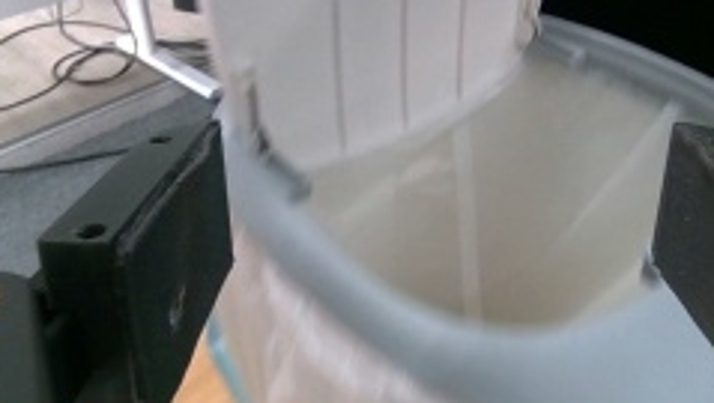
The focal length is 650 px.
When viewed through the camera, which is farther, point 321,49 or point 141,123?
point 141,123

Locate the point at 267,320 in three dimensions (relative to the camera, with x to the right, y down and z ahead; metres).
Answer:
(-0.025, 0.034, 0.191)

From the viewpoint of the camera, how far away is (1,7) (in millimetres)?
1709

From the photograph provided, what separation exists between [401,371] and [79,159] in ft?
5.478

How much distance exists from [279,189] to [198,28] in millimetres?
2167

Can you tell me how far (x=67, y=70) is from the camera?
6.577 ft

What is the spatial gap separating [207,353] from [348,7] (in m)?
0.306

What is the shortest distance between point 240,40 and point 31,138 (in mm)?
1732

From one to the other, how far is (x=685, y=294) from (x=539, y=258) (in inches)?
8.55

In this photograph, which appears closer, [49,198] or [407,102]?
[407,102]

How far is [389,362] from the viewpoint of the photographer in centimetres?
16.2

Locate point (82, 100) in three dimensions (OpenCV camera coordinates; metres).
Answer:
(-0.773, -0.290, 1.878)

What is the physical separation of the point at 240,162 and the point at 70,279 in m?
0.137

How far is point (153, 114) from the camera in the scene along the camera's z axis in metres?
1.822

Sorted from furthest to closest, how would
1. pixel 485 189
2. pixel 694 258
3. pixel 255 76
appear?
pixel 485 189 → pixel 255 76 → pixel 694 258

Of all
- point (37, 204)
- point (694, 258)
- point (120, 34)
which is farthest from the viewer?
point (120, 34)

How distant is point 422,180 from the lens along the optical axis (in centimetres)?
29.0

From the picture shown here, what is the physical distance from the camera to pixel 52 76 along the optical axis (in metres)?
1.983

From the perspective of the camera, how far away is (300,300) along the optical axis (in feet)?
0.577

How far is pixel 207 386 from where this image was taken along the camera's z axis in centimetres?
43.7

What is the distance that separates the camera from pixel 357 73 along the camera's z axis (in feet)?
0.795

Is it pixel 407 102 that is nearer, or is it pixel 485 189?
pixel 407 102

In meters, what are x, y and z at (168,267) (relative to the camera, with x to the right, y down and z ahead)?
(-0.024, 0.009, 0.087)
